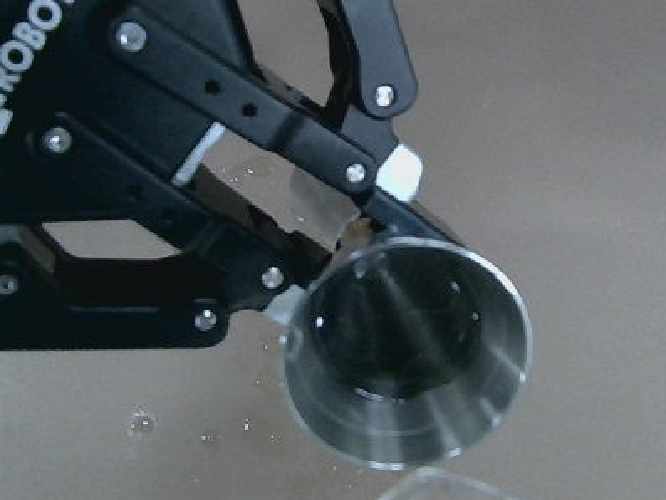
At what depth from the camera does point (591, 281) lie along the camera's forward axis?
0.364 m

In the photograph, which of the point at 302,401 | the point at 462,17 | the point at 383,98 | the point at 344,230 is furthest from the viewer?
the point at 462,17

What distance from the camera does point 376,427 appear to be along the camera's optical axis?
0.537 feet

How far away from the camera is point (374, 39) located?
0.171 meters

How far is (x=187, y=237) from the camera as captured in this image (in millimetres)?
180

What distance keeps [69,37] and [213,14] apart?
0.095ft

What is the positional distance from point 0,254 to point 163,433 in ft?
0.784

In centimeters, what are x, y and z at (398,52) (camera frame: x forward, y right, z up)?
(17.4, 1.5, 4.4)

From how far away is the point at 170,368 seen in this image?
0.391 metres

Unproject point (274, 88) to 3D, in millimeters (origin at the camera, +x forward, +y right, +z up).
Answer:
(173, -13, 36)

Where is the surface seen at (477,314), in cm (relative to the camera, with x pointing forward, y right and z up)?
(16.4, 3.1, -1.4)

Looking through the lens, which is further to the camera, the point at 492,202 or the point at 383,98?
the point at 492,202

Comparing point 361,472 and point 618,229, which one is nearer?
point 618,229

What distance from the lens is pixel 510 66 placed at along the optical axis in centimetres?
34.9

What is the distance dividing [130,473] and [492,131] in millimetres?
250

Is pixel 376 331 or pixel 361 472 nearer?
pixel 376 331

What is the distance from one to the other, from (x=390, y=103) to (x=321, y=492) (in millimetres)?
270

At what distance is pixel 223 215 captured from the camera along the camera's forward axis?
181 millimetres

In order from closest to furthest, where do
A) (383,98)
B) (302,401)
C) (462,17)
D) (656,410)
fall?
(302,401) → (383,98) → (462,17) → (656,410)

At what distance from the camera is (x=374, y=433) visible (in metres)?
0.162

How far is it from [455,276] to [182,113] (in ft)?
0.224

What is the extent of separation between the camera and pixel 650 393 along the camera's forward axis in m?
0.372

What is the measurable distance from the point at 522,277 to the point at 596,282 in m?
0.035
